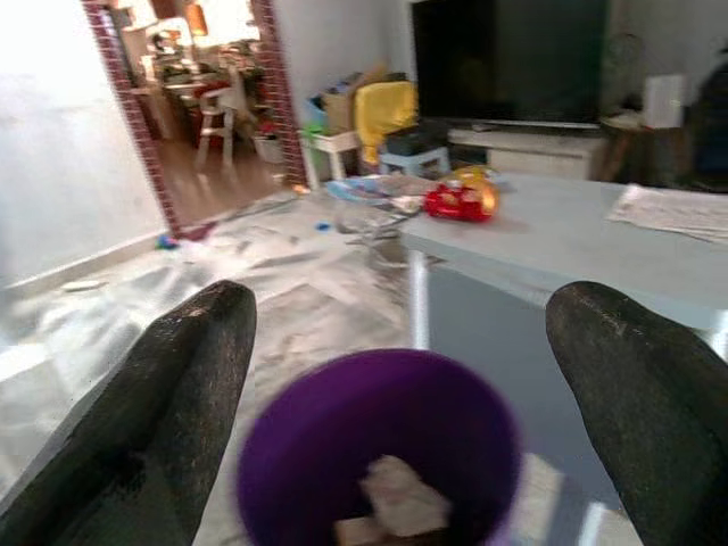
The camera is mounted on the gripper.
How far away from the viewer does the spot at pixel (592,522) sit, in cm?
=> About 51.5 centimeters
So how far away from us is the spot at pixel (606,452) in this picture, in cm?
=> About 8.5 centimeters
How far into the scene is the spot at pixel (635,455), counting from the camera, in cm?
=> About 7.5 centimeters
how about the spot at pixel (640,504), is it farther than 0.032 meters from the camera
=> Yes
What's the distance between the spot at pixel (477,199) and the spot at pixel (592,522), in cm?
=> About 72.4 centimeters
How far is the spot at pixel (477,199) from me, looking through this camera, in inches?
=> About 42.6 inches
